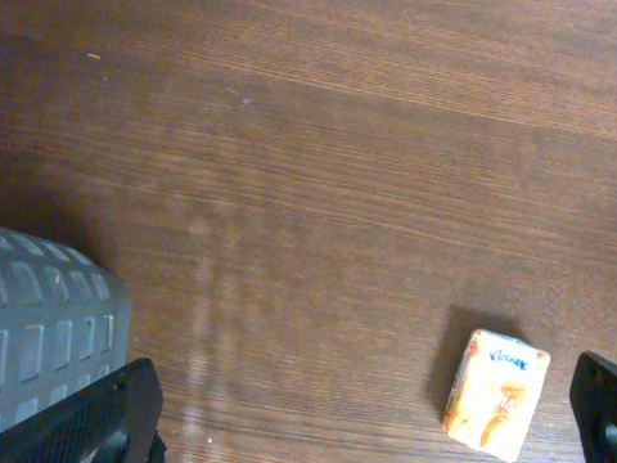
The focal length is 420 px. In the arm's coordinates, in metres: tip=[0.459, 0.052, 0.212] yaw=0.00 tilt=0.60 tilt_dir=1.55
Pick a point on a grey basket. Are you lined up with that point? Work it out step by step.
Grey basket: at (43, 309)
Where the gripper would land if it went straight down: (362, 318)
Offset right in the picture: about -0.159 m
Offset up in the picture: about 0.010 m
Picture right, in the arm's axes = (cos(yaw), sin(yaw)) = (cos(0.00), sin(0.00)) = (1.000, 0.000)
Picture up, in the arm's axes = (-sin(yaw), cos(yaw)) = (0.000, 1.000)
Move = offset right * picture right + offset up * picture up = -0.159 * (1.000, 0.000) + 0.010 * (0.000, 1.000) = (-0.159, 0.010) m
Goal = tip + move = (0.459, 0.052) + (-0.159, 0.010) = (0.300, 0.062) m
Distance to move = sqrt((-0.159)^2 + 0.010^2) = 0.159 m
Lined up (within 0.02 m)? 0.159 >= 0.02, so no
